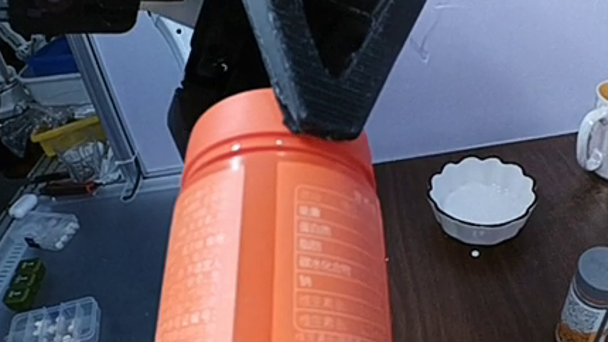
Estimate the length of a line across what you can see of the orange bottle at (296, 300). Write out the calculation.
True span ≈ 4.5 cm
Edges: (161, 300), (388, 300)
Apparent span = 388 − 161 = 227 px
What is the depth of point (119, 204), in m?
0.777
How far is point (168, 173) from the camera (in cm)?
81.6
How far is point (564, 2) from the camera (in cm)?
60.2
